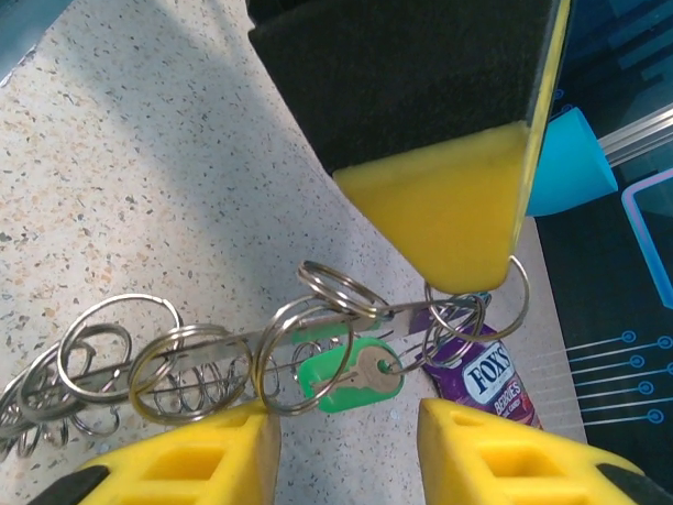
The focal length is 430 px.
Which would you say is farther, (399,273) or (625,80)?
(625,80)

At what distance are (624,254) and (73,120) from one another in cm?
73.5

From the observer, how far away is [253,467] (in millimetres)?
69

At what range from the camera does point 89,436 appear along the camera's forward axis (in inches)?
6.59

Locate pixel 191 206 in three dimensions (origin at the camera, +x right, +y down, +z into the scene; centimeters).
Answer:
(-8.2, -2.6, 24.5)

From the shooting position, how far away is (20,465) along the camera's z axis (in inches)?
5.88

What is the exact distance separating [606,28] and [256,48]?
69.4 cm

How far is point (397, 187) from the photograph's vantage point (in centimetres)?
7.6

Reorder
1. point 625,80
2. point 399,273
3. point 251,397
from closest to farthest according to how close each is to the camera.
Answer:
point 251,397, point 399,273, point 625,80

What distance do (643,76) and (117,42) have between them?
0.721 m

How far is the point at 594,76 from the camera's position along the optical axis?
2.120 ft

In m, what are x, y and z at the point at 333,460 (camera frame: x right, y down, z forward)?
(-0.002, 0.122, 0.250)

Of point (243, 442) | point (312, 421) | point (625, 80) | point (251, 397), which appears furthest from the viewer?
point (625, 80)

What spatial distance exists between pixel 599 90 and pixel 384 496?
685 mm

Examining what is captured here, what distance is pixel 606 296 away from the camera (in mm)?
649

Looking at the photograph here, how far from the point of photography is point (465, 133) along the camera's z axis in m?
0.069

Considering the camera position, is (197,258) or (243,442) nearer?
(243,442)

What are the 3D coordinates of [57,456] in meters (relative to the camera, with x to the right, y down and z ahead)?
(-0.103, 0.075, 0.158)

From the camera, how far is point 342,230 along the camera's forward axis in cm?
34.2

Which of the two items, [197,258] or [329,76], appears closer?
[329,76]

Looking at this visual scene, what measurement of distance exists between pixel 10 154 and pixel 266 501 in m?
0.188

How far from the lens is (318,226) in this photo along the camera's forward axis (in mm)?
322

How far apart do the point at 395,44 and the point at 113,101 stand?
21.2 centimetres
